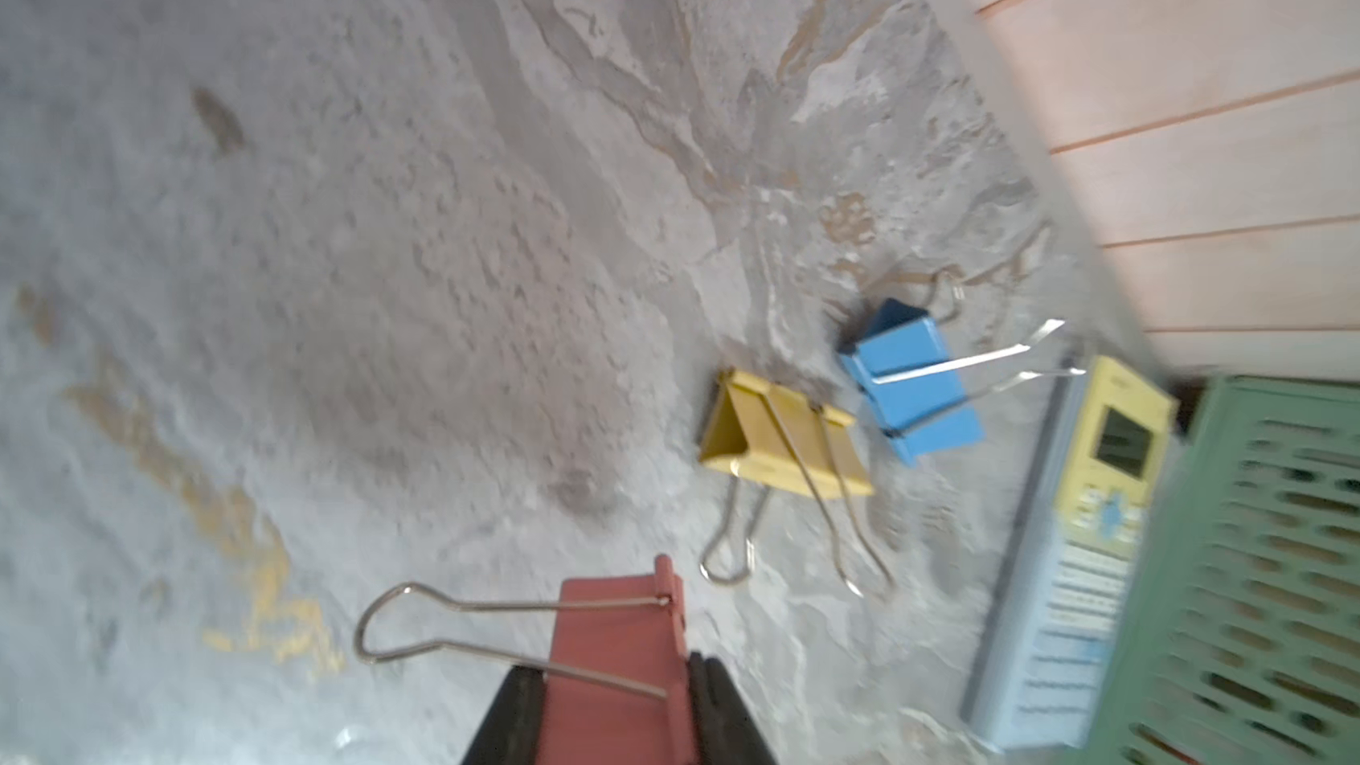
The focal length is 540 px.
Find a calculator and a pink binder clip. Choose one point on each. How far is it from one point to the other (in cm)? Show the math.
Calculator: at (1047, 641), depth ≈ 22.5 cm
Pink binder clip: at (619, 762), depth ≈ 7.5 cm
Offset in the image plane ≈ 18.9 cm
Depth offset = 22.5 - 7.5 = 15.0 cm
Total distance = √(offset in the image plane² + depth offset²) = √(18.9² + 15.0²) = 24.1 cm
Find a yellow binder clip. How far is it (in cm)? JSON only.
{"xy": [774, 437], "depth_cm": 14.5}
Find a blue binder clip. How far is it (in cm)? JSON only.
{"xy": [903, 367], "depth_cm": 16.8}
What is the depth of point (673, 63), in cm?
13.6
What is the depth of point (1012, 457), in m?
0.226
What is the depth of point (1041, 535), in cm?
22.1
